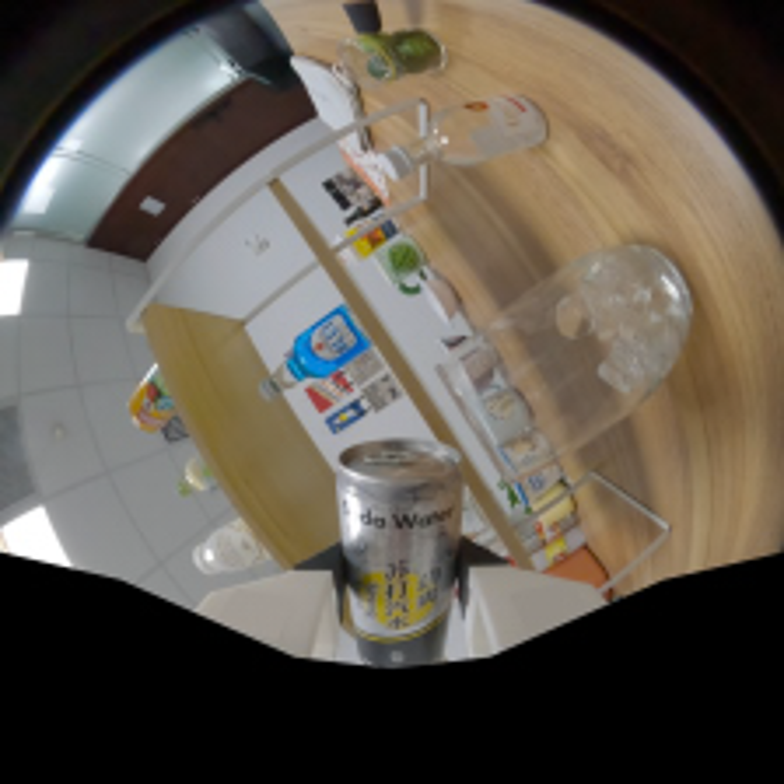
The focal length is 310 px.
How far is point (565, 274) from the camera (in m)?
0.105
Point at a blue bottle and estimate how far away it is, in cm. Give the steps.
Location: (334, 341)
Endpoints: (297, 341), (322, 375)
Size in the image = sqrt((322 - 297)^2 + (375 - 341)^2) = 42 px
Actual size ≈ 3.1 cm
Distance from the camera = focal length * actual size / size in the image = 310 * 3.1 / 42 = 22.9 cm
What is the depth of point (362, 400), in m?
2.071
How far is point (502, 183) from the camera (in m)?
0.191
